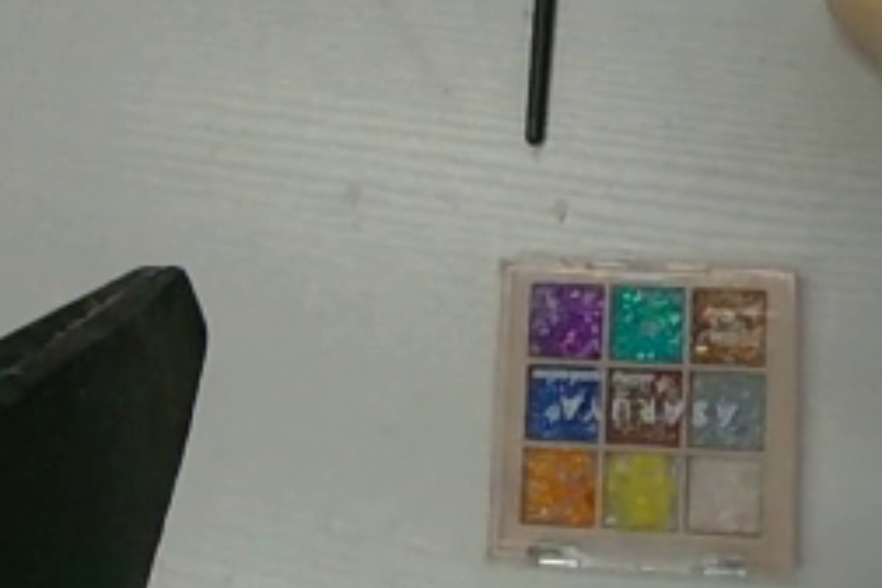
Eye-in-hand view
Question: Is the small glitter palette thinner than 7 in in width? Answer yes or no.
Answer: Yes

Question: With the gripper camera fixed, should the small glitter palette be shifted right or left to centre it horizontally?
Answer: Left

